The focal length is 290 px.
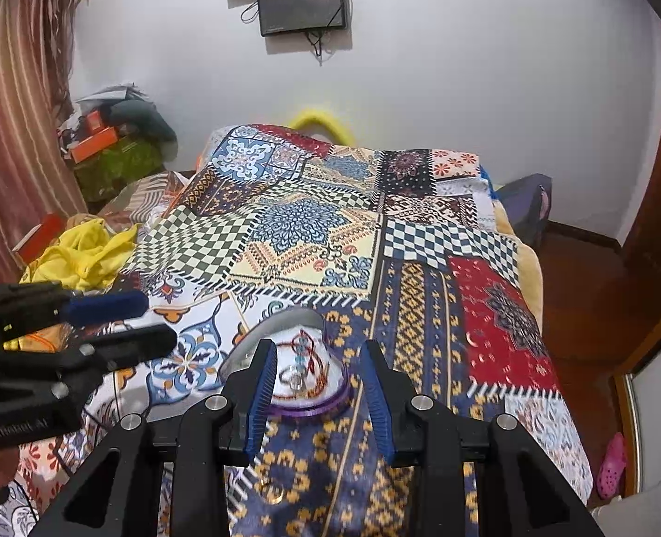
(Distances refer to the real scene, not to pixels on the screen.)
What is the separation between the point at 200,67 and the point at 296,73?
56.0 centimetres

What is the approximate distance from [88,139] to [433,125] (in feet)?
5.832

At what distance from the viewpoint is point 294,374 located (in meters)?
0.209

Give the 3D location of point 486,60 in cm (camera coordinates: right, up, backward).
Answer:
(72.4, 94.8, -91.3)

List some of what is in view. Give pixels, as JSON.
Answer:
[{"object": "pink shoe", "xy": [612, 463]}, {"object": "clear-stone ring", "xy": [293, 380]}, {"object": "small gold ring", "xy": [273, 491]}]

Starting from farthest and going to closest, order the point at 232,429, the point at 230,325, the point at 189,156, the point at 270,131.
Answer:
the point at 189,156 → the point at 270,131 → the point at 230,325 → the point at 232,429

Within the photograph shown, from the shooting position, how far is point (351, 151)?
76.2 centimetres

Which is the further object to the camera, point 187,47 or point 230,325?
point 187,47

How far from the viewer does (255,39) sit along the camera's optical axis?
3.442ft

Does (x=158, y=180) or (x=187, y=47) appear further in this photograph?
(x=187, y=47)

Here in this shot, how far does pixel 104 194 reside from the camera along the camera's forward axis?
1281 millimetres

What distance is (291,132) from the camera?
2.451ft

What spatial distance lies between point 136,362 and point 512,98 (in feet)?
5.137

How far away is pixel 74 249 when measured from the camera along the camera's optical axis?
0.502 m

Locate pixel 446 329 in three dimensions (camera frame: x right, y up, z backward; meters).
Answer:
(0.108, -0.056, -0.250)

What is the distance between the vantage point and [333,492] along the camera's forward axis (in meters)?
0.151

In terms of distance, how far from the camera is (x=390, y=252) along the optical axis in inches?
13.46

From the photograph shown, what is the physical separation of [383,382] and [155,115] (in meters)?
1.849
